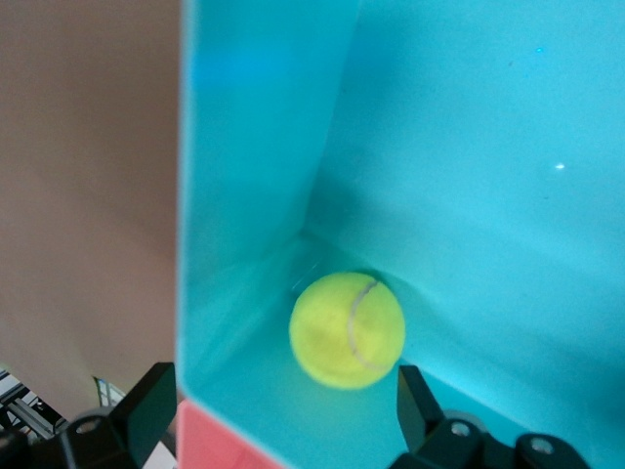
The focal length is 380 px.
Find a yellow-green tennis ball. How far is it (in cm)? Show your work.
Pixel: (348, 326)
Edge pixels: (289, 330), (404, 330)
Size in pixels = 404 - 289 = 115 px
True size ≈ 6.5 cm
Depth = focal length × true size / size in pixels = 380 × 6.5 / 115 = 21.5 cm
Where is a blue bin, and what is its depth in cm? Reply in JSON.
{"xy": [433, 146], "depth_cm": 18.0}
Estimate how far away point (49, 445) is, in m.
0.104
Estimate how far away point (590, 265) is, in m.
0.171
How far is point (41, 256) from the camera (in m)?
0.439
